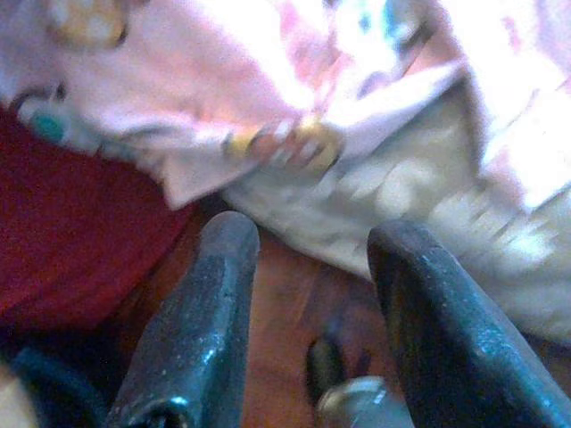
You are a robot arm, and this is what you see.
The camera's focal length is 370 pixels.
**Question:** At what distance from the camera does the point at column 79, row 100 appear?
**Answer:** 11 in

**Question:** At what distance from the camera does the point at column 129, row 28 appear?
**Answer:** 9 in

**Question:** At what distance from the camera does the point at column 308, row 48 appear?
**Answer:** 10 in

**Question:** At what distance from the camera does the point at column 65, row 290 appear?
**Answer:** 20 in

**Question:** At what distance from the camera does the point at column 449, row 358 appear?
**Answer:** 2 in

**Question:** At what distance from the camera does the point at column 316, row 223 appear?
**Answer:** 17 in

